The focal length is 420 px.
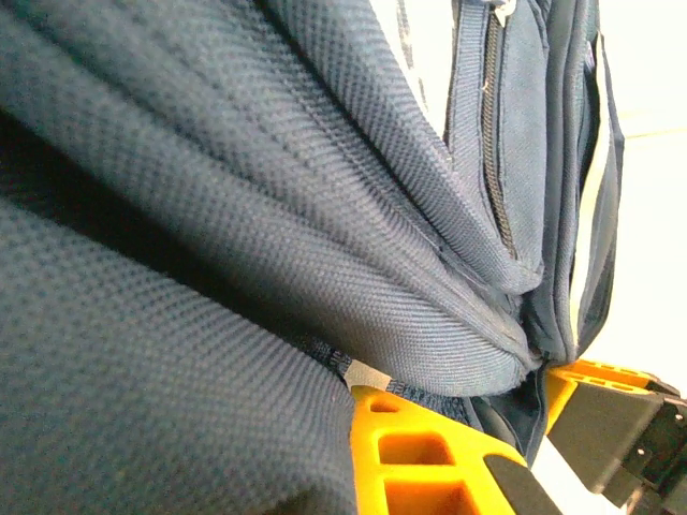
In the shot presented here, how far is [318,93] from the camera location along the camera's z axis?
0.067 metres

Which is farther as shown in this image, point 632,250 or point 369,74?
point 632,250

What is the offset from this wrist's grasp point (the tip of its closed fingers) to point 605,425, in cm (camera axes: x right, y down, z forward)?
(13.7, 5.4, 12.0)

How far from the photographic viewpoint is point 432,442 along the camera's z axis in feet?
0.233

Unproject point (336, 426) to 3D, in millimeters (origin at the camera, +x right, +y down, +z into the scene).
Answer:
(0, 25, 60)

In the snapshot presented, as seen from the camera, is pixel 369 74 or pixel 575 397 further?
pixel 575 397

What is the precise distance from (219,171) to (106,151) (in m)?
0.013

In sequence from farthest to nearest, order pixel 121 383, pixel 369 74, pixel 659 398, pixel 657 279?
pixel 657 279, pixel 659 398, pixel 369 74, pixel 121 383

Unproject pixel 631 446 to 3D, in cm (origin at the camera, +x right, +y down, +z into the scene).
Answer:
(14.8, 9.7, 20.9)

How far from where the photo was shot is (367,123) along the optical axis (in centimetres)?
7.3

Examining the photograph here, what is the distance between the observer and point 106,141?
1.90 inches

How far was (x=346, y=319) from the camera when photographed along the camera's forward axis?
0.081 meters

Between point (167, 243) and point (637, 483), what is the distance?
0.838 feet

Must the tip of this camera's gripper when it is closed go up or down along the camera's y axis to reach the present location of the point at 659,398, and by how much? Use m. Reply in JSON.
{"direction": "down", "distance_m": 0.038}

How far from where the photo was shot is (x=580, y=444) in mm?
221

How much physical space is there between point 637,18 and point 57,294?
25.75 inches

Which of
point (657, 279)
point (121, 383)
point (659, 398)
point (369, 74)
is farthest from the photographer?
point (657, 279)

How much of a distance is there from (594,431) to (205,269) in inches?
9.25

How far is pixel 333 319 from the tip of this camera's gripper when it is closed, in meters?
0.026

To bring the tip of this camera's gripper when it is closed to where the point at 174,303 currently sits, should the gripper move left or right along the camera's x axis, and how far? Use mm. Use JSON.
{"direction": "left", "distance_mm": 22}

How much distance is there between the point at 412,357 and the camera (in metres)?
0.096

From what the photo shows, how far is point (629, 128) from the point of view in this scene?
2.247 ft

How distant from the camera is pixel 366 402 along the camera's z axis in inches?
3.14

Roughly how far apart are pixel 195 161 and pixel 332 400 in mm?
40

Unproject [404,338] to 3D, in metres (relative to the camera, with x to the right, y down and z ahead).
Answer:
(0.014, 0.018, 0.091)

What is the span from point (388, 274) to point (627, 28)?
61.4cm

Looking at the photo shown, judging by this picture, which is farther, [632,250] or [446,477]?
[632,250]
